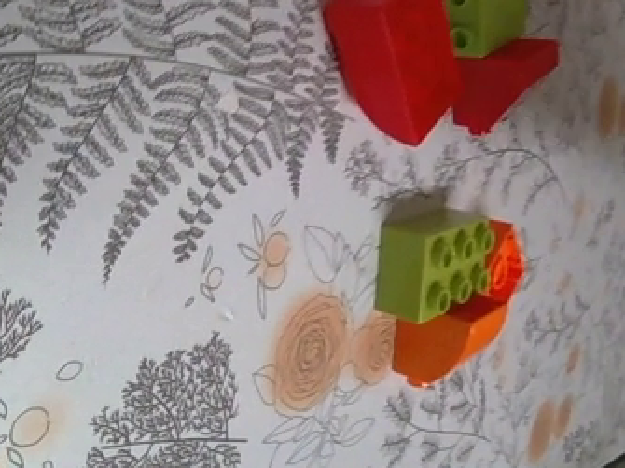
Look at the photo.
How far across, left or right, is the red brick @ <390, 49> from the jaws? Right 0.013 meters.
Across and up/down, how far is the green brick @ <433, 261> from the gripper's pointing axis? Right 0.032 meters and down 0.070 meters.
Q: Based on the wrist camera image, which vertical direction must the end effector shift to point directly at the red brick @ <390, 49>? Up.
